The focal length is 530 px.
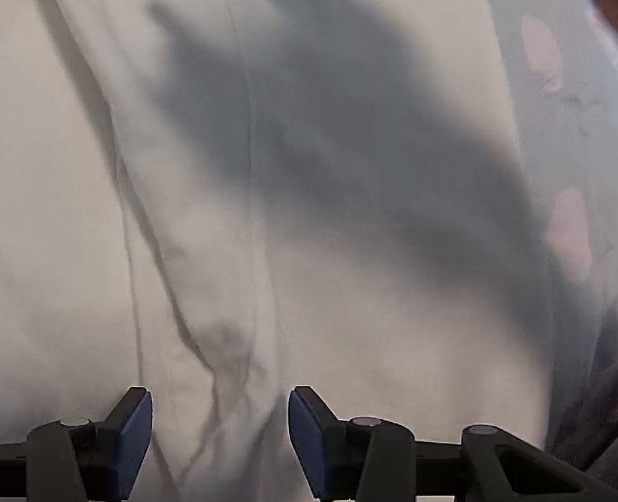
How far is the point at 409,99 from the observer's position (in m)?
0.265

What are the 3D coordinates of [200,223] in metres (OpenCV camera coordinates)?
(-0.038, -0.010, 0.187)

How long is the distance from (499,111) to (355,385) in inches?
7.75

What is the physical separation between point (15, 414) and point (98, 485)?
0.278 feet

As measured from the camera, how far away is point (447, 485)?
0.093 m

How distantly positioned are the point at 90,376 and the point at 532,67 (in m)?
0.357

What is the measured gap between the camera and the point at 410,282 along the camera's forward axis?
0.244 meters

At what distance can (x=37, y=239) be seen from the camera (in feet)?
0.528

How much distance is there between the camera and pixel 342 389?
218mm

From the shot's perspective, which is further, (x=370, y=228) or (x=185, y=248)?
(x=370, y=228)

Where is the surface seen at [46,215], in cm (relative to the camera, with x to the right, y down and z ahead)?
(-8.7, -1.3, 16.4)

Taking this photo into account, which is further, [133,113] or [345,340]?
[345,340]

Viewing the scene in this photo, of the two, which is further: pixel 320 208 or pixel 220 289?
pixel 320 208

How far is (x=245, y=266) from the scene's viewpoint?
19.4 centimetres

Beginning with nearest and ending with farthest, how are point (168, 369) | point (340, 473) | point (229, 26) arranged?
point (340, 473), point (168, 369), point (229, 26)

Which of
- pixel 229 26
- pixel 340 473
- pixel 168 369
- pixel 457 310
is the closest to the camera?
pixel 340 473

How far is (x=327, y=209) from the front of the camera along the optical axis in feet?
0.734

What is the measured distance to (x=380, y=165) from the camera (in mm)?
245

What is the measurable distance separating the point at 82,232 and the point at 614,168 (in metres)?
0.451

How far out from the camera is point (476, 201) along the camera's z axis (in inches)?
11.05

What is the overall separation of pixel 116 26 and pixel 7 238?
3.47 inches

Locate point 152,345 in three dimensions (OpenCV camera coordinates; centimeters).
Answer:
(-5.3, 3.2, 17.5)

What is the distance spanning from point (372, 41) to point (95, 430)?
227 millimetres
